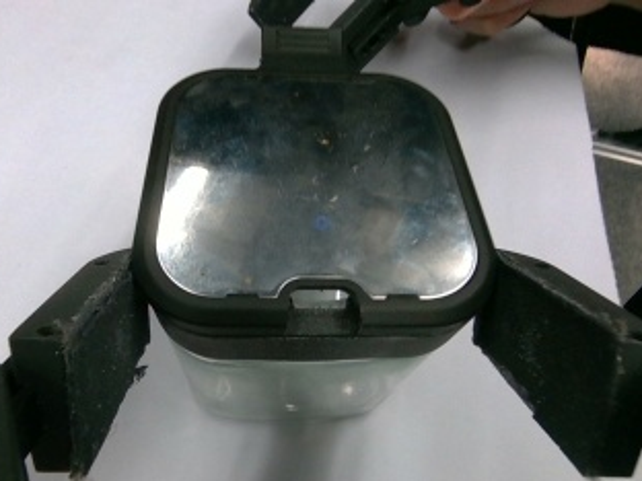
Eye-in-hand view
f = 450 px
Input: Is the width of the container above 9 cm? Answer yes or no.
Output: no
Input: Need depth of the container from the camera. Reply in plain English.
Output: It's about 8.0 cm away.
